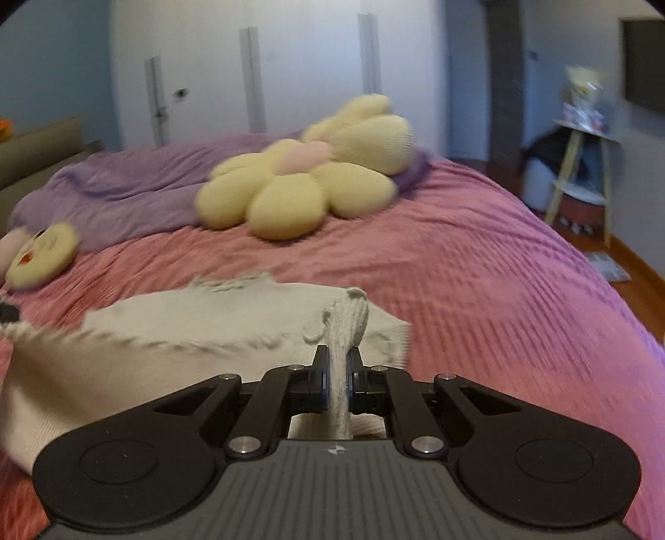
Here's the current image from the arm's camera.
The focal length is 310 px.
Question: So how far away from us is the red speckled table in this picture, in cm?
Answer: No red speckled table visible.

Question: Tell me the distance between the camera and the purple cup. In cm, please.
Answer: Not found.

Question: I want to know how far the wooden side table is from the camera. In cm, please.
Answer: About 140.5 centimeters.

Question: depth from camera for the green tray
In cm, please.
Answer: Not in frame.

